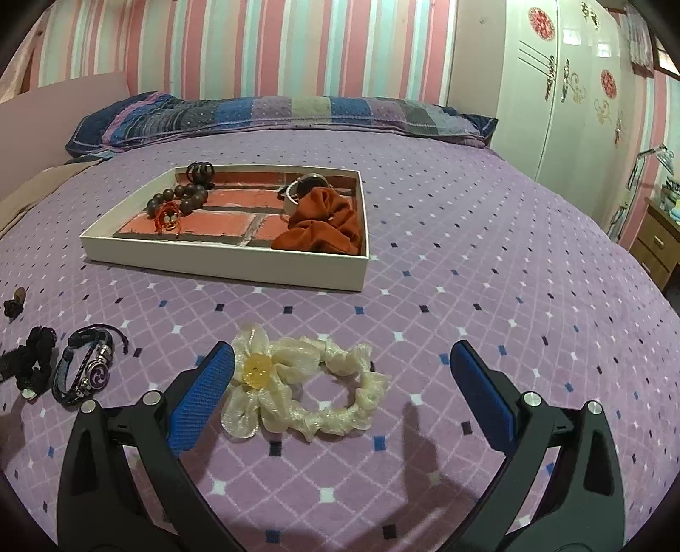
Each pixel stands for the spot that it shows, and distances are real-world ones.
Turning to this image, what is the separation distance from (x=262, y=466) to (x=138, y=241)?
0.217 m

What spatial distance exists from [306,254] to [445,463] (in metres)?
0.170

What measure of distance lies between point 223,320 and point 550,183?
5.970 feet

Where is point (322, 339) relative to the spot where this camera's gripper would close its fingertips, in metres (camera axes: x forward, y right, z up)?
(0.044, -0.013, -0.009)

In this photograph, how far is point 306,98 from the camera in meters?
0.950

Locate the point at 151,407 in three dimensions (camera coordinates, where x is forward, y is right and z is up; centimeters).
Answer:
(5.7, -5.7, -4.2)

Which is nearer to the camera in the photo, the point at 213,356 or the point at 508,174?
the point at 213,356

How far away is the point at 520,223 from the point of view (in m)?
0.377

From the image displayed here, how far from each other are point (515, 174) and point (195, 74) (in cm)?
189.4

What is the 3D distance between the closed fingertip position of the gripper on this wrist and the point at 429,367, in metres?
0.070

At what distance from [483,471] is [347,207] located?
0.249m

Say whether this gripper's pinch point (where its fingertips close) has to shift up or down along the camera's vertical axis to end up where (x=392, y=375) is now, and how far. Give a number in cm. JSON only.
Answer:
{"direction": "down", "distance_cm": 2.9}

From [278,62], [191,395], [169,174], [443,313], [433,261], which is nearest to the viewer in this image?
[191,395]

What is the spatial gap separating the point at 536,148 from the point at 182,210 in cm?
164.2

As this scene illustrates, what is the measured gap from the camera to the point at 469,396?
8.7 centimetres

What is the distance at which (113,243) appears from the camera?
19.7cm

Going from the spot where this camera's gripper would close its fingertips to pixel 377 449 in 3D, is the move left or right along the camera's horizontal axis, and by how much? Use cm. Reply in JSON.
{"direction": "right", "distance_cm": 1.9}

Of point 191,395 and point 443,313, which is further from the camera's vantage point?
point 443,313

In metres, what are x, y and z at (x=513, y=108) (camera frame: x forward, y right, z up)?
(0.935, 0.891, 0.831)

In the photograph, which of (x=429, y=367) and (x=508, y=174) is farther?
(x=508, y=174)

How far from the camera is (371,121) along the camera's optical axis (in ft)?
3.191

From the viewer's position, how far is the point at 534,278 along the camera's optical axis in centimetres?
24.7

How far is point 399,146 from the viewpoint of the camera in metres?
0.759

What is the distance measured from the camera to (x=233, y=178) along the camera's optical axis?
0.396 meters

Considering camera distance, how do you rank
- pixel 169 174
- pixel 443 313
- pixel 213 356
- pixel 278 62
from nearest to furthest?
pixel 213 356 → pixel 443 313 → pixel 169 174 → pixel 278 62

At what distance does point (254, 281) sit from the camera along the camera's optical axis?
213 mm

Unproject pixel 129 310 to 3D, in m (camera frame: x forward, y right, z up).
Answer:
(0.168, -0.177, -0.033)
